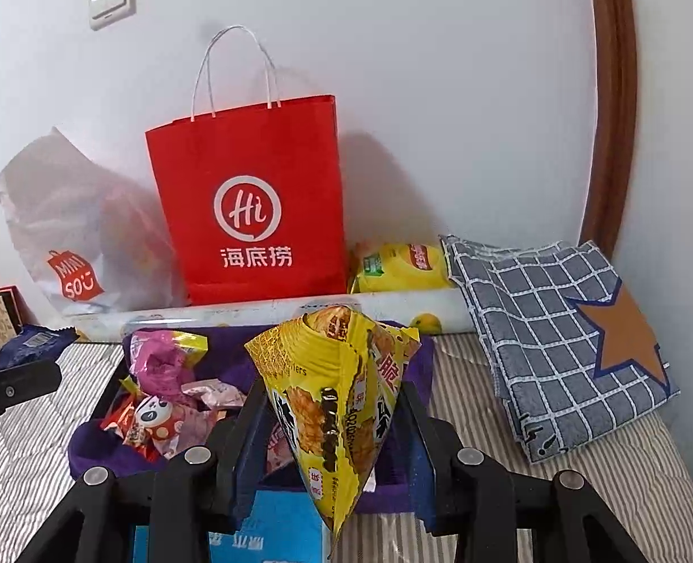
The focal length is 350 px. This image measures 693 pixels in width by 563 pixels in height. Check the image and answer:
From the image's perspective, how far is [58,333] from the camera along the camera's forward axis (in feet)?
0.52

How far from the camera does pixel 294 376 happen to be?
0.279 feet

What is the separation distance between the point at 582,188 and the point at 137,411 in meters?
0.73

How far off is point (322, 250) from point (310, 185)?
0.271 ft

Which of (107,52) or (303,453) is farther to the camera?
(107,52)

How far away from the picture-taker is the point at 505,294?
39.9cm

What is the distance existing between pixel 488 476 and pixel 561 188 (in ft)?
1.98

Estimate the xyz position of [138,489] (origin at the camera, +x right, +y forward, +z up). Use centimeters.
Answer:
(-4.8, 6.0, -4.8)

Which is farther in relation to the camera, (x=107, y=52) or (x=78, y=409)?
(x=107, y=52)

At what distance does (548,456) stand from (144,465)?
1.249 feet

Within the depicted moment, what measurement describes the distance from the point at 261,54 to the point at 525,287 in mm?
477

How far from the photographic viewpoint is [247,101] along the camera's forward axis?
43.8cm

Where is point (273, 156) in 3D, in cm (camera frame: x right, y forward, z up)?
(-7.8, 35.9, 13.8)

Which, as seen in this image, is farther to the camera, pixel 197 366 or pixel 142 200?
pixel 142 200

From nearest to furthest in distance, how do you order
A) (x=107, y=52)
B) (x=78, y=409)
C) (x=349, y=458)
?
(x=349, y=458), (x=78, y=409), (x=107, y=52)

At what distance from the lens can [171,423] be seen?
0.845 feet

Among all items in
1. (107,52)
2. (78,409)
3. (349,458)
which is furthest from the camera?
(107,52)

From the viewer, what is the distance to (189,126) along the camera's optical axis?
33.7cm

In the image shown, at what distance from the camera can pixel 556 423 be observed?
267 millimetres

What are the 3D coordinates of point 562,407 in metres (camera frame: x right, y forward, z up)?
(0.216, 0.281, -0.121)

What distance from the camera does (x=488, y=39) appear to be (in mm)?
393

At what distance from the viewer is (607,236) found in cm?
50.2

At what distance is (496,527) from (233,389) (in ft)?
1.03
